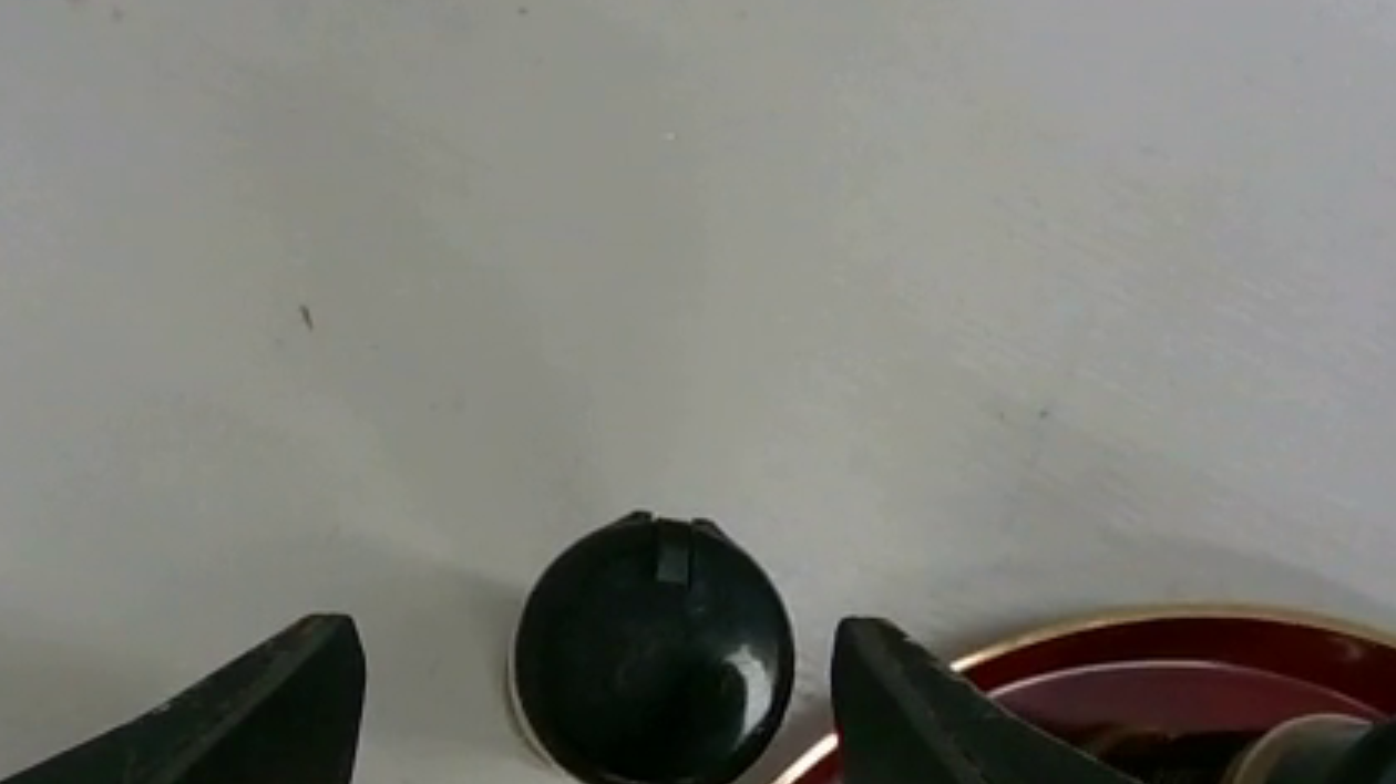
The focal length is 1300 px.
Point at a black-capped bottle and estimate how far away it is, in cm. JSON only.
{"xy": [653, 656], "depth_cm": 18.7}
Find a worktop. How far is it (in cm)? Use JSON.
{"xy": [260, 187], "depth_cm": 29.9}
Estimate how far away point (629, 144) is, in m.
0.313
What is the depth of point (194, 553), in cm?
28.2
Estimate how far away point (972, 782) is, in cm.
9.4
